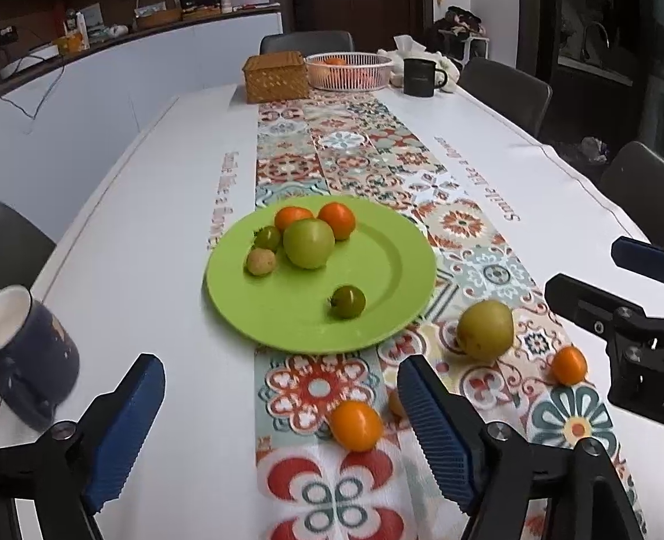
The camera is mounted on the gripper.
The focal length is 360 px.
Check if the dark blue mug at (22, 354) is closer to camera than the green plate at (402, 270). Yes.
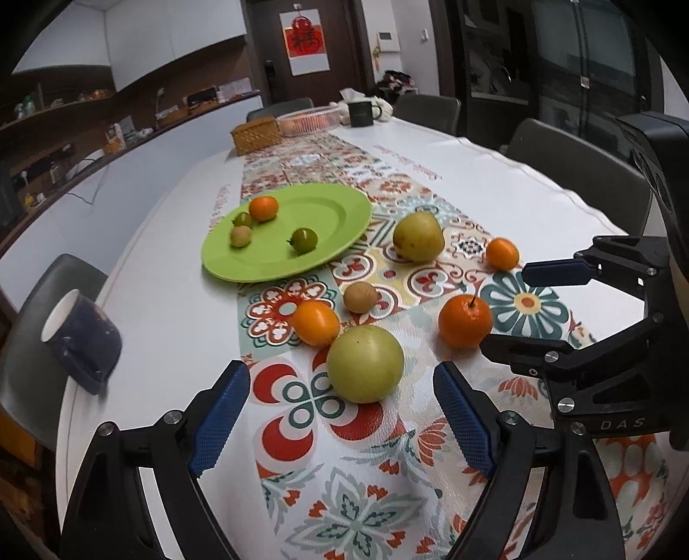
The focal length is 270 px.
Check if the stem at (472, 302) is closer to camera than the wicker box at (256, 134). Yes.
